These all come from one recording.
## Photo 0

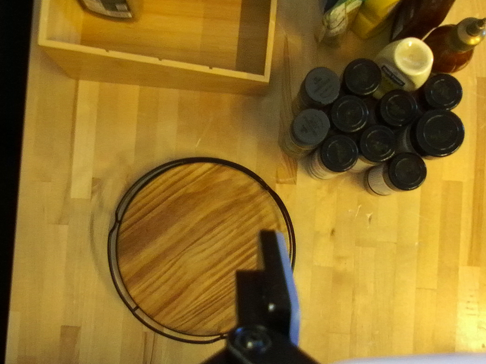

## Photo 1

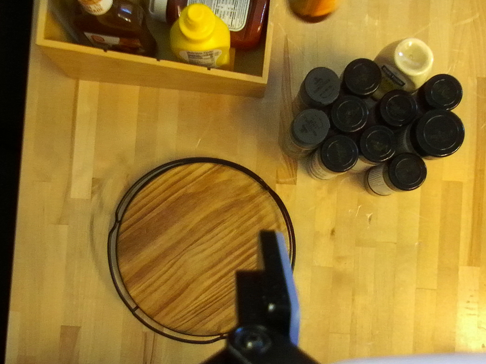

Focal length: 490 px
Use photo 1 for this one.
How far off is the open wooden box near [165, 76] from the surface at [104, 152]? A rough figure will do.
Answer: ~140 mm
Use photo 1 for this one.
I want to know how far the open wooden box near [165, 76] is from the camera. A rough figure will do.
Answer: The open wooden box near [165, 76] sits about 628 mm away.
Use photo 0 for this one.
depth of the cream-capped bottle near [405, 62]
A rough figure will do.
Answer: 556 mm from the camera.
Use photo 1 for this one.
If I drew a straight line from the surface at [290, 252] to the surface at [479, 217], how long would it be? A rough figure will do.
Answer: Roughly 262 mm in a straight line.
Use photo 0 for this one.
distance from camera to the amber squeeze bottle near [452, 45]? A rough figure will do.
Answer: Depth: 562 mm.
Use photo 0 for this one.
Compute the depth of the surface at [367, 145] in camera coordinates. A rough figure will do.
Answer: Close to 575 mm.
